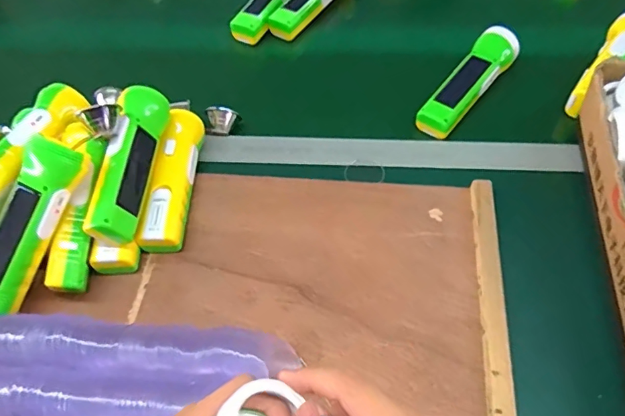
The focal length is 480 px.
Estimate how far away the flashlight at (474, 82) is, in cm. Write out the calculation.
Edge pixels: (511, 30), (426, 134)
Physical span ~ 16.5 cm
Apparent span = sqrt((511 - 426)**2 + (134 - 30)**2) = 134 px
Depth = focal length * physical span / apparent span = 480 * 16.5 / 134 = 59.1 cm
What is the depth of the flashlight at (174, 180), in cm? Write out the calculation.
Edge pixels: (185, 109), (157, 253)
Physical span ~ 15.7 cm
Apparent span = sqrt((185 - 157)**2 + (253 - 109)**2) = 147 px
Depth = focal length * physical span / apparent span = 480 * 15.7 / 147 = 51.3 cm
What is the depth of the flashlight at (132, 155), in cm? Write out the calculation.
Edge pixels: (150, 87), (108, 240)
Physical span ~ 15.7 cm
Apparent span = sqrt((150 - 108)**2 + (240 - 87)**2) = 159 px
Depth = focal length * physical span / apparent span = 480 * 15.7 / 159 = 47.4 cm
